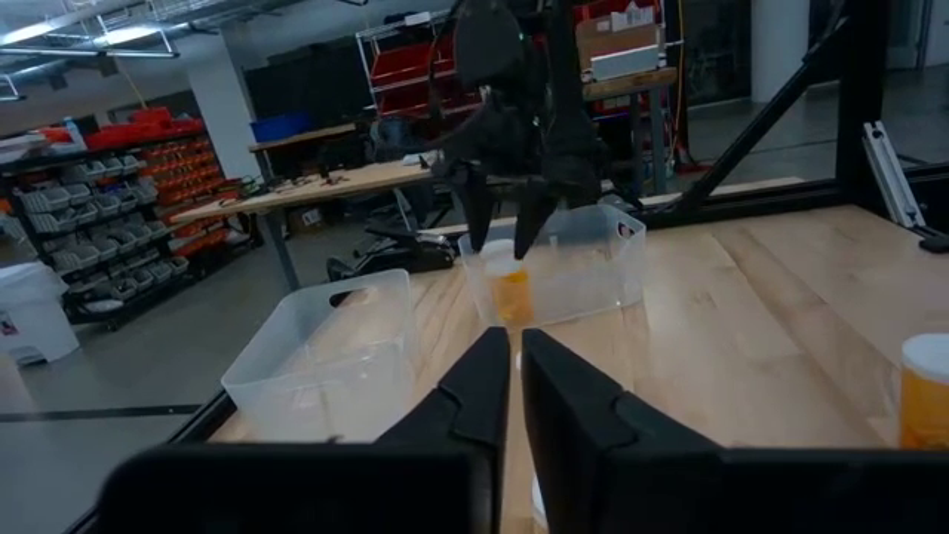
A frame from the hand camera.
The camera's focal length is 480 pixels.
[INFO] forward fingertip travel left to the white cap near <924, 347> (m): 0.153
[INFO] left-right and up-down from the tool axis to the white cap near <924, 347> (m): right 0.254, down 0.083
